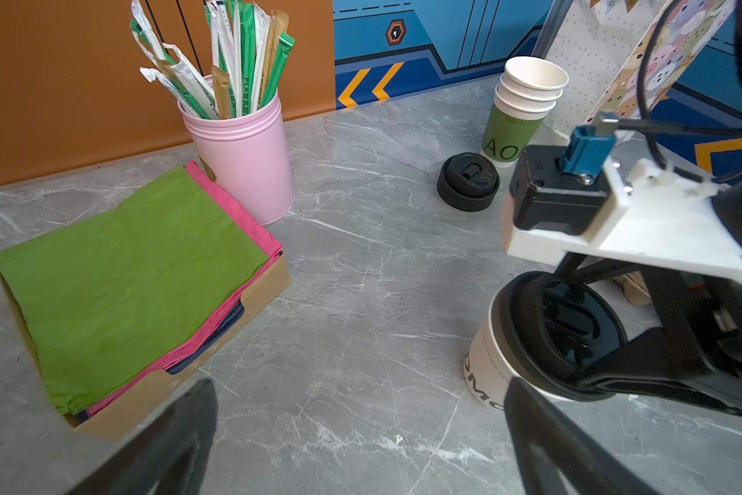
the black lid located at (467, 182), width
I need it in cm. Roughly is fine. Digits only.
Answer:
9
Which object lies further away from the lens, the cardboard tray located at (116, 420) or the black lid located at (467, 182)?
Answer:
black lid
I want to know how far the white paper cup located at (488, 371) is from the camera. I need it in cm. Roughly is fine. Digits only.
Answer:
25
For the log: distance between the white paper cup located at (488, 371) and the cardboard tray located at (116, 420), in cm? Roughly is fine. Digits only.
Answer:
32
